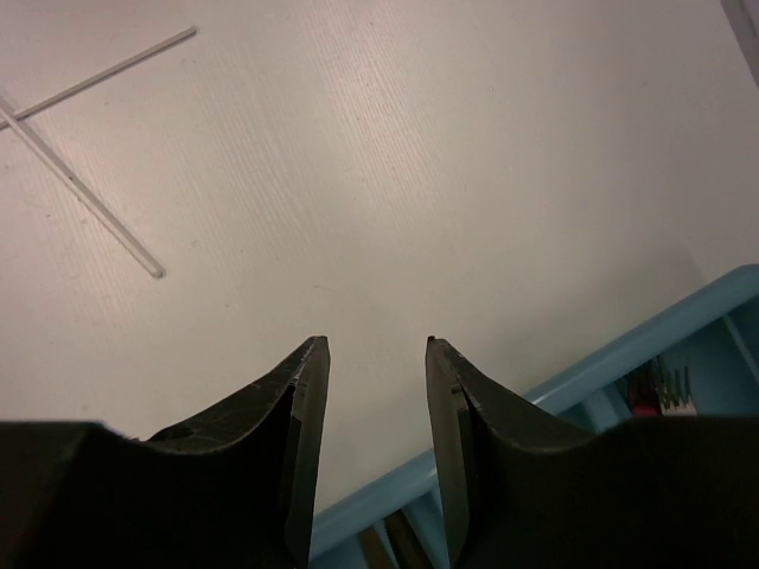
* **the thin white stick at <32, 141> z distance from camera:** 35.4cm
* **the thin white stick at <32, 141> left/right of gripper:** Left
